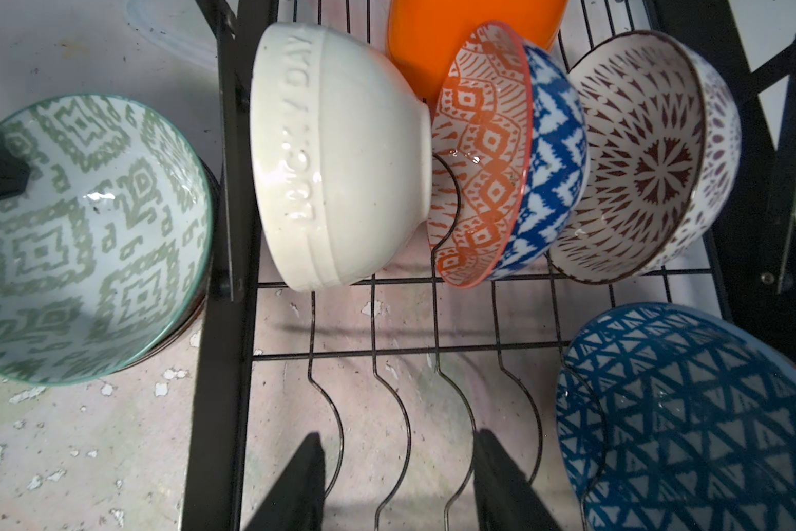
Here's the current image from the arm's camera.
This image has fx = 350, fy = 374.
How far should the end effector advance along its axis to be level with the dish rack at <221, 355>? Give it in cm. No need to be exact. 6 cm.
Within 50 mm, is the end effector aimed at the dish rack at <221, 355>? no
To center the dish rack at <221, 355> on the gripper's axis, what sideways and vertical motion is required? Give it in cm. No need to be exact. 8 cm to the left; 2 cm down.
